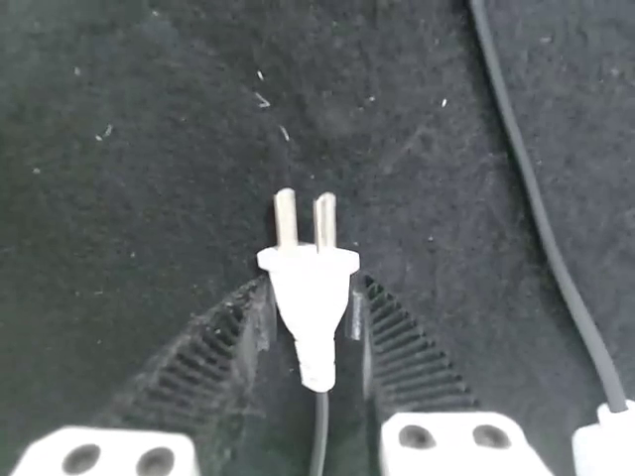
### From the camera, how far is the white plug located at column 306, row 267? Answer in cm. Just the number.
11.0

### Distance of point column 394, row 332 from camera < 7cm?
nope

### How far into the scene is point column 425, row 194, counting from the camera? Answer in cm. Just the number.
11.7

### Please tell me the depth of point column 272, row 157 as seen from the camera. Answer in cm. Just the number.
11.2

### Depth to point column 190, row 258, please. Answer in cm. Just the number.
11.7

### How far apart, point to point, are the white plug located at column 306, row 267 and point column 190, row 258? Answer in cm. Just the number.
3.1

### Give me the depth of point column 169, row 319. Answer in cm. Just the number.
12.1

